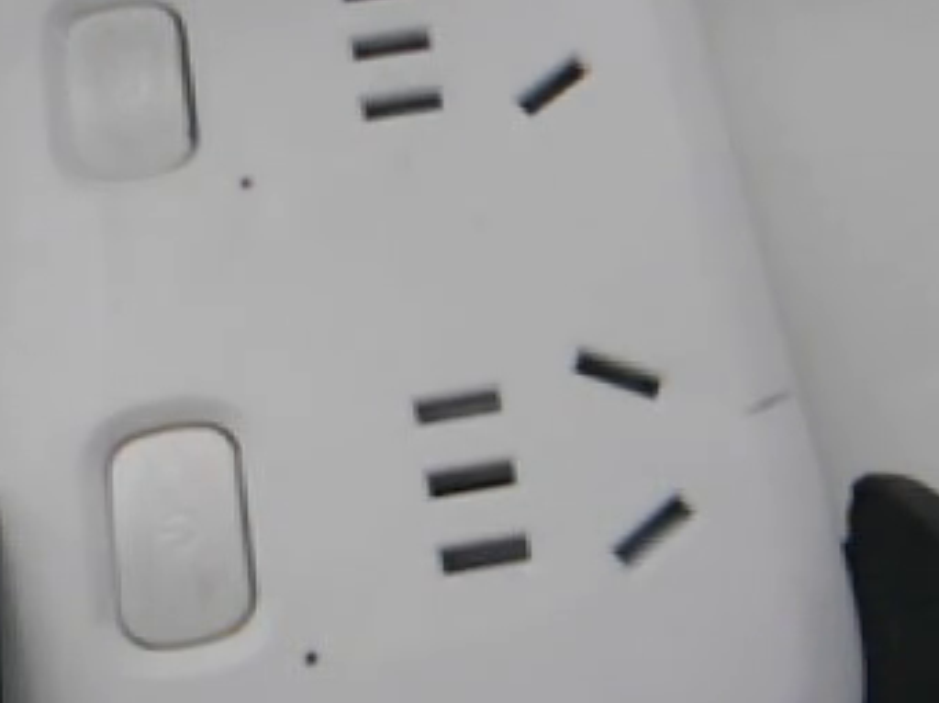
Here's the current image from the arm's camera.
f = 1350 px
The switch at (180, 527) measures 1 cm across.
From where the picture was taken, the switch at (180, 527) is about 11 cm away.
